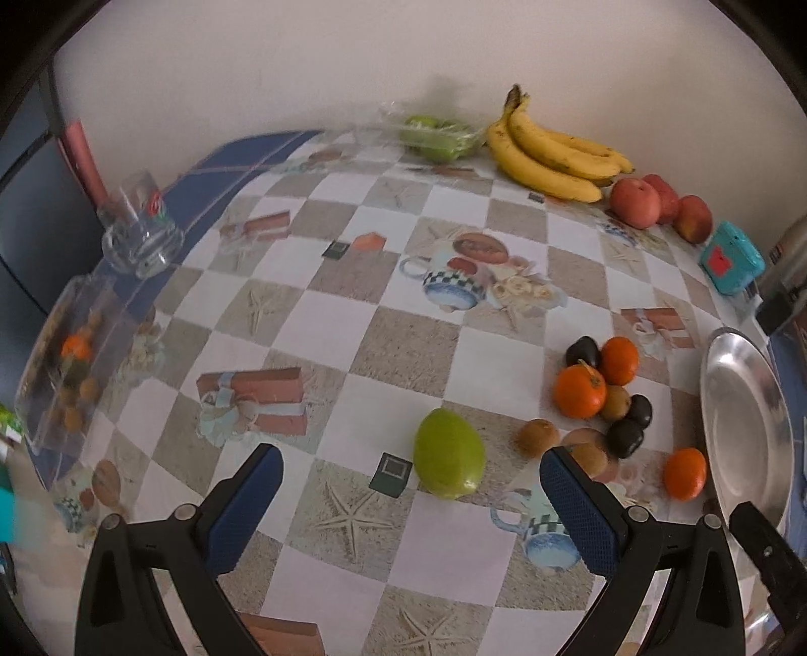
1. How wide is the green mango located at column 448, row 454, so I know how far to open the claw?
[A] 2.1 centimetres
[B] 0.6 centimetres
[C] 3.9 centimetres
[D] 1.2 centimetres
C
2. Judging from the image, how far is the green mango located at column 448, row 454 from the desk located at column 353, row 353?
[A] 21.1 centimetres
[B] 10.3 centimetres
B
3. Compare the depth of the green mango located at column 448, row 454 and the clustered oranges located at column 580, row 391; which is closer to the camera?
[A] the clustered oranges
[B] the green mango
B
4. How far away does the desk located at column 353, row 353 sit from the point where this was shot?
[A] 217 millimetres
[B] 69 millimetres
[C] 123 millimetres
A
